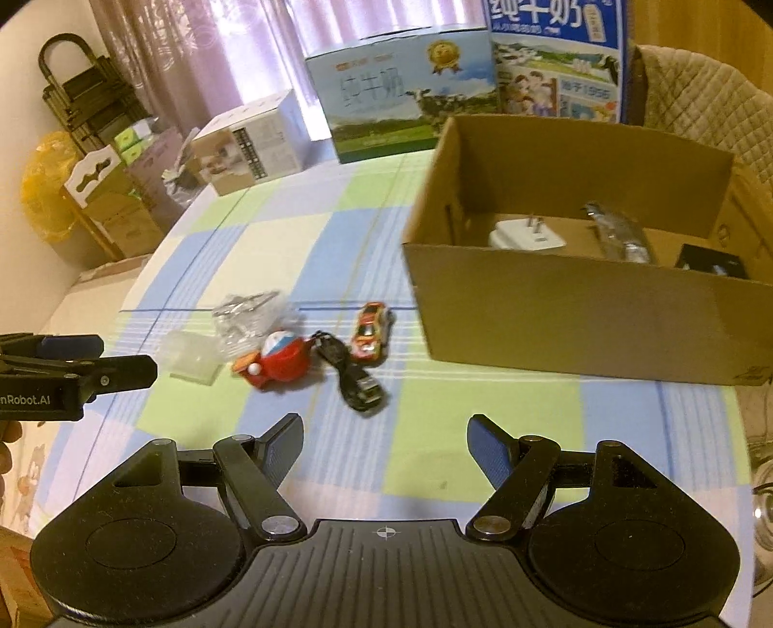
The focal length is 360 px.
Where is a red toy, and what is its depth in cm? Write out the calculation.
Location: (283, 361)
Endpoints: (263, 347), (289, 381)
Size in pixels = sqrt((289 - 263)^2 + (381 - 347)^2) = 43 px
Physical size: about 3.7 cm
Depth = focal length * physical size / size in pixels = 360 * 3.7 / 43 = 31.0 cm
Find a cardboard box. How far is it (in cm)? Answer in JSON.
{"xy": [573, 310], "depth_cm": 20.3}
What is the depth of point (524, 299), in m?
0.21
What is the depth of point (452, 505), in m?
0.23
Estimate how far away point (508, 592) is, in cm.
4.1
